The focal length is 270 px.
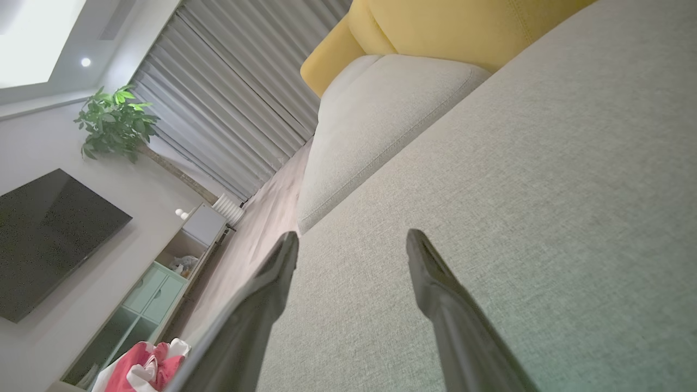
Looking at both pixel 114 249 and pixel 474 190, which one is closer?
pixel 474 190

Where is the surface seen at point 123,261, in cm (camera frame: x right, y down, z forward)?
(-199.1, 38.1, 231.0)

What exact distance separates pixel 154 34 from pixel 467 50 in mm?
3782

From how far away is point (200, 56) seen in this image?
3129mm

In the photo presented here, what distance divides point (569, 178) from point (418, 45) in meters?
0.98

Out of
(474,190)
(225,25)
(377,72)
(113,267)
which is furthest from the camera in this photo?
(225,25)

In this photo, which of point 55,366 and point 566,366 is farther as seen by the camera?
point 55,366

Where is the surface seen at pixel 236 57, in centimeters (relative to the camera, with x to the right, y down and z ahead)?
(-133.9, -191.5, 315.7)

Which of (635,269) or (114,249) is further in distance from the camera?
(114,249)

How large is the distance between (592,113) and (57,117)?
13.263ft

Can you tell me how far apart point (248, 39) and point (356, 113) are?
121.28 inches

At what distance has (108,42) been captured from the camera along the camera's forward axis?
9.144ft

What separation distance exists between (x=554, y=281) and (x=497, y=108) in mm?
224

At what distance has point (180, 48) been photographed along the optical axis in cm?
307.6

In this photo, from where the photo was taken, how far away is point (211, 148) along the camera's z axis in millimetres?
3689

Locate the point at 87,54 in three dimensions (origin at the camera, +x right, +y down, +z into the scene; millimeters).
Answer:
(-2741, -1718, 2650)

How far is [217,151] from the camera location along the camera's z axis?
3707mm

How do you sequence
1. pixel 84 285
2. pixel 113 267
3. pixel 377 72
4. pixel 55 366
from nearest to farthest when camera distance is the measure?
pixel 377 72 → pixel 55 366 → pixel 84 285 → pixel 113 267

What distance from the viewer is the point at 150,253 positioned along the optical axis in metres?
2.55

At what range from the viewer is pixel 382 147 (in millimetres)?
587

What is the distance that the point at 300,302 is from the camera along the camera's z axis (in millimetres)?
307

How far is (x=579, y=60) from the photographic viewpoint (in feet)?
0.83

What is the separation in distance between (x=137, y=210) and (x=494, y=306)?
3394 mm
